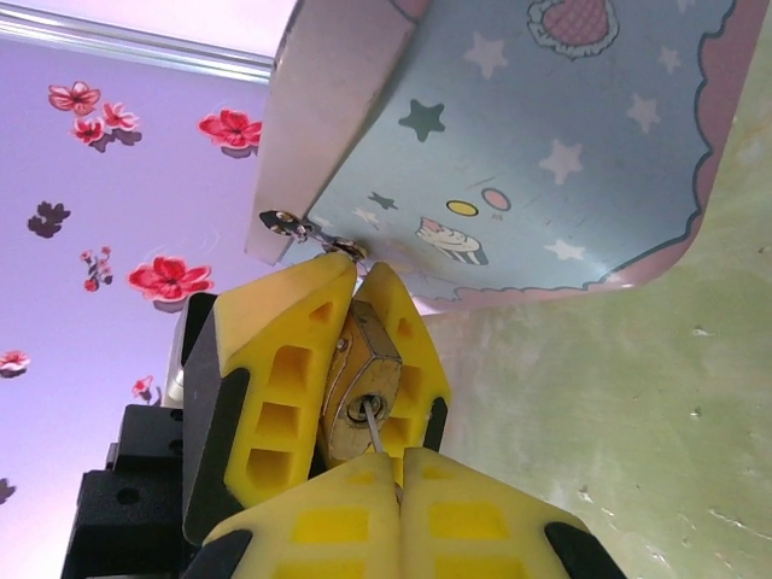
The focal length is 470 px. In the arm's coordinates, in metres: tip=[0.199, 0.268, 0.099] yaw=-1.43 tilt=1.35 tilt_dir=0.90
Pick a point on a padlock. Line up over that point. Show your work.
Padlock: at (360, 380)
Spot straight below the gripper: (734, 462)
Error right in the picture ≈ -0.003 m
Error up in the picture ≈ 0.019 m
Picture right, in the arm's axes = (cos(yaw), sin(yaw)) = (cos(-1.43), sin(-1.43)) = (0.140, -0.990)
Picture up, in the arm's axes = (-sin(yaw), cos(yaw)) = (0.990, 0.140)
Move = error right × picture right + error up × picture up = -0.003 × (0.140, -0.990) + 0.019 × (0.990, 0.140) = (0.018, 0.006) m
Goal = tip + move = (0.199, 0.268) + (0.018, 0.006) = (0.217, 0.274) m
Distance to move = √(0.018² + 0.006²) = 0.019 m
Already lined up (within 0.02 m)? 0.019 < 0.02, so yes
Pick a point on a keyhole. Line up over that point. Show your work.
Keyhole: at (360, 410)
Spot straight below the gripper: (734, 462)
Error right in the picture ≈ -0.010 m
Error up in the picture ≈ 0.014 m
Picture right, in the arm's axes = (cos(yaw), sin(yaw)) = (cos(-1.43), sin(-1.43)) = (0.140, -0.990)
Picture up, in the arm's axes = (-sin(yaw), cos(yaw)) = (0.990, 0.140)
Move = error right × picture right + error up × picture up = -0.010 × (0.140, -0.990) + 0.014 × (0.990, 0.140) = (0.012, 0.012) m
Goal = tip + move = (0.199, 0.268) + (0.012, 0.012) = (0.211, 0.280) m
Distance to move = √(0.012² + 0.012²) = 0.017 m
Already lined up (within 0.02 m)? 0.017 < 0.02, so yes
